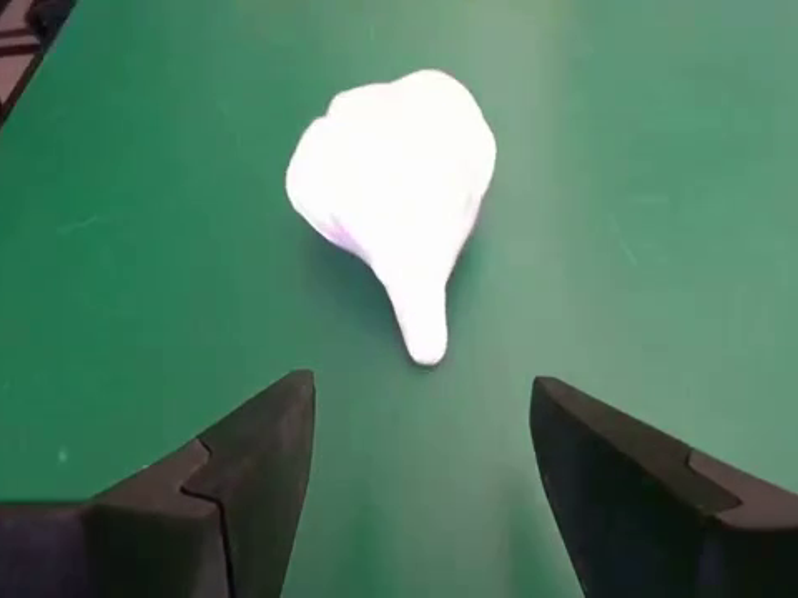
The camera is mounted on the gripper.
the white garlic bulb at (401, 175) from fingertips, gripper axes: left: 4 millimetres, up: 37 millimetres, forward: 47 millimetres
